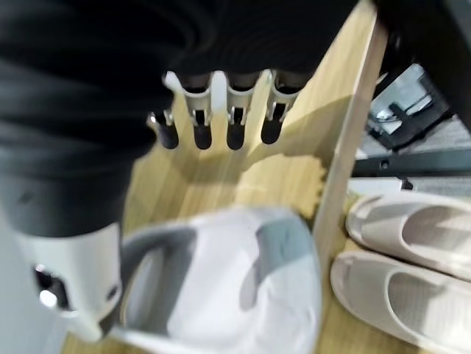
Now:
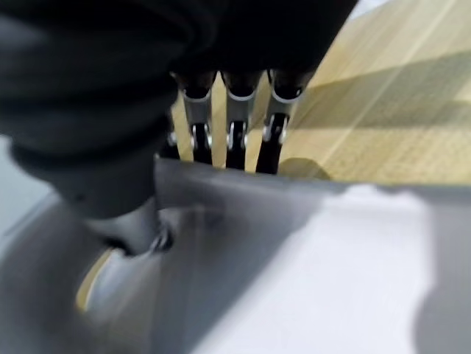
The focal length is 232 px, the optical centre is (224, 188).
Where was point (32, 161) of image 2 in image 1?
on the gripper
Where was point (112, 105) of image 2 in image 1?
on the gripper
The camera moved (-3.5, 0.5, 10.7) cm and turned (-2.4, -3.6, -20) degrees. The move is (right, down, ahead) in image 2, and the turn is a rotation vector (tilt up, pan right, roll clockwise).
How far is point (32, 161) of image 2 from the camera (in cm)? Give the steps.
Match in image 1: it moves with the camera, so can't triangulate
Estimated depth: about 5.4 cm
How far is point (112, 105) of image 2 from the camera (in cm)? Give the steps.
Match in image 1: it moves with the camera, so can't triangulate
Estimated depth: about 5.1 cm
